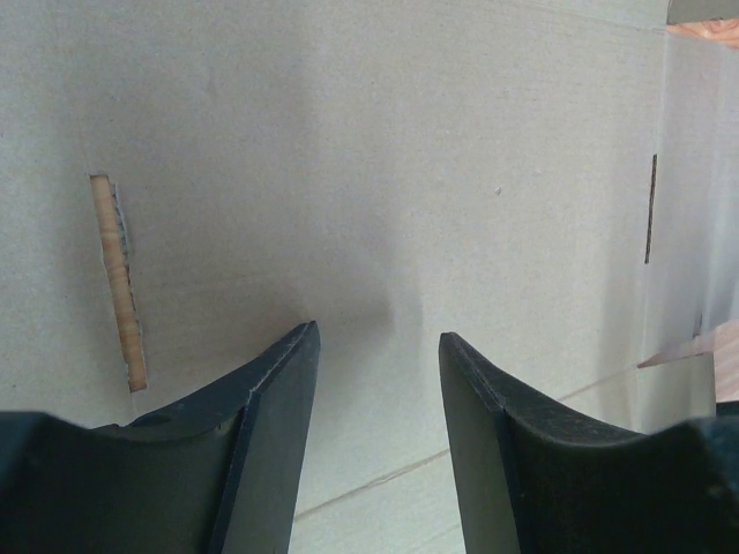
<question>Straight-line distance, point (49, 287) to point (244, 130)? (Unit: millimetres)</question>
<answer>~64 mm.</answer>
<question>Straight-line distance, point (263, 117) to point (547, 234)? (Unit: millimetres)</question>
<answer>~135 mm.</answer>
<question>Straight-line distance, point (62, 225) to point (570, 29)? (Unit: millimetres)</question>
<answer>~202 mm.</answer>
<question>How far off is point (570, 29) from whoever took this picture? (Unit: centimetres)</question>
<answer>~19.0 cm.</answer>
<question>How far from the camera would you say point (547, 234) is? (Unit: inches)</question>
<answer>~8.0 in.</answer>
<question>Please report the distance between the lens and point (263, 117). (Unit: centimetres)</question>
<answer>~12.9 cm.</answer>
